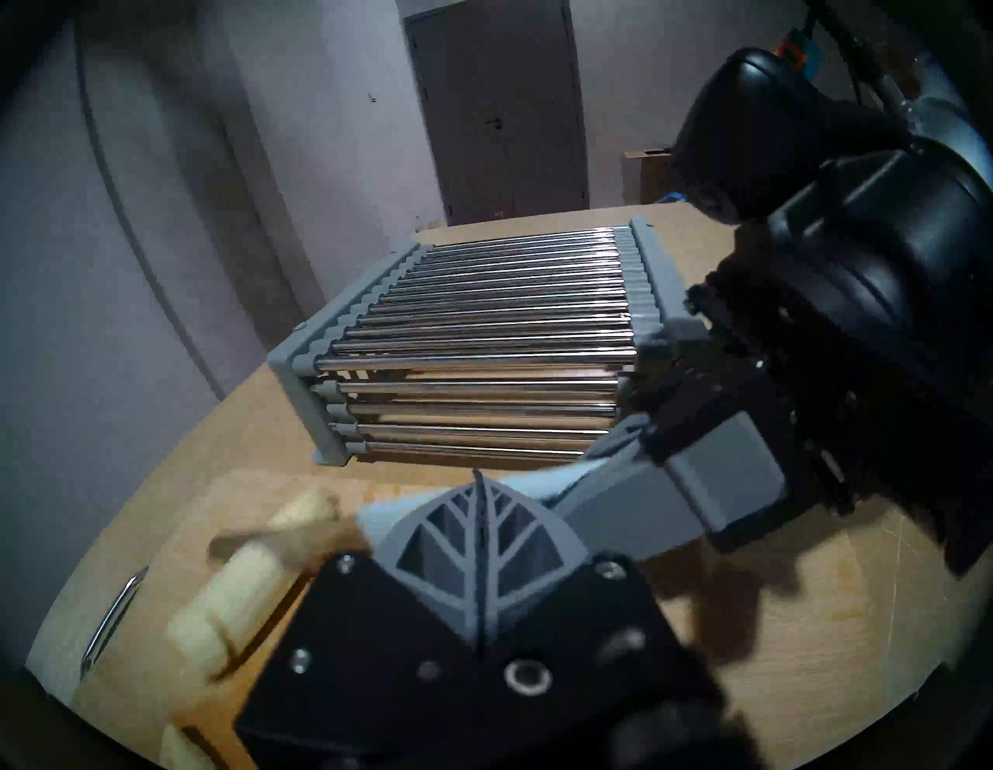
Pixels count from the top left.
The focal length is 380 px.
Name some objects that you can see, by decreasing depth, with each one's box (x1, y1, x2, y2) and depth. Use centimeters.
cardboard box: [622, 147, 680, 205], 292.6 cm
metal rod rack: [311, 227, 635, 463], 19.5 cm

